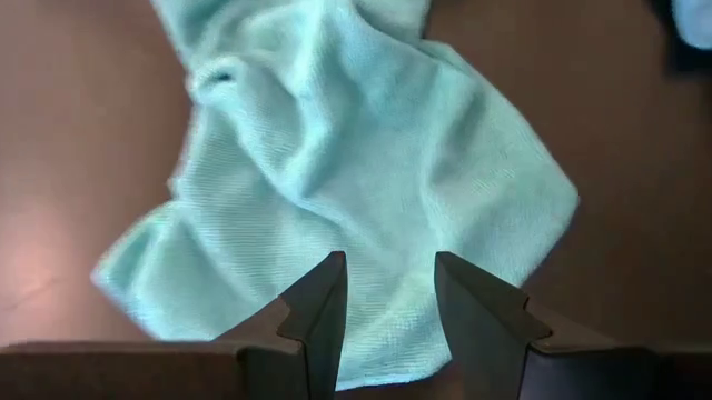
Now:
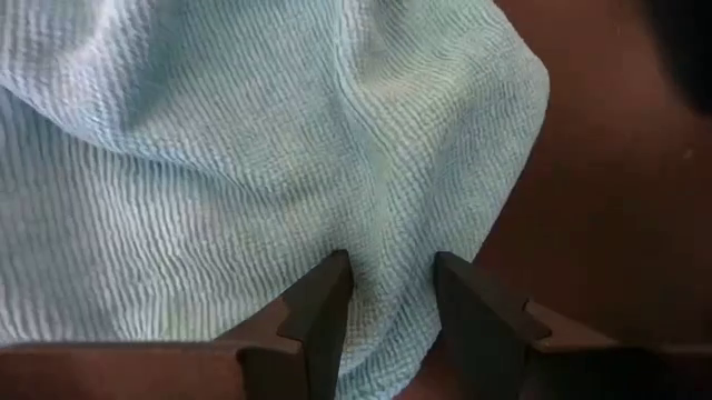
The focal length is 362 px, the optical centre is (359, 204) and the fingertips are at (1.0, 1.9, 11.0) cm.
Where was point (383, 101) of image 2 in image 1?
[444, 198]
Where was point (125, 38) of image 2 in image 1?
[314, 154]
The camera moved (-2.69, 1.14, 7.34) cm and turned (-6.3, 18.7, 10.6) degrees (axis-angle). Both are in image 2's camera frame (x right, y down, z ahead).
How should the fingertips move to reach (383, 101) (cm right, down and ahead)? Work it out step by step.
Same point in image 1: (444, 198)
Lens distortion: small
Corrected for the turn = (444, 198) rotated by (6.3, -18.7, -10.6) degrees = (319, 154)
Parallax in x = 319 - 383 = -64 px
Pixels from centre = 319 - 359 = -40 px
Depth = (focal length * move right - pixels from centre * move ahead) / parallax = (362 * (-2.69) - (-40) * 7.34) / (-64) = (-973.78 - (-293.6)) / (-64) = -680.18 / (-64) = 10.6 cm
Right of the camera = (x - centre x) * depth / focal length = (383 - 359) * 10.6 / 362 = 0.7 cm
Down from the camera = (y - centre y) * depth / focal length = (101 - 204) * 10.6 / 362 = -3.0 cm
Offset = (right, down, depth) - fingertips = (0.7, -3.0, 10.6) - (1.0, 1.9, 11.0) = (-0.3, -4.9, -0.4) cm
Between the fingers? no
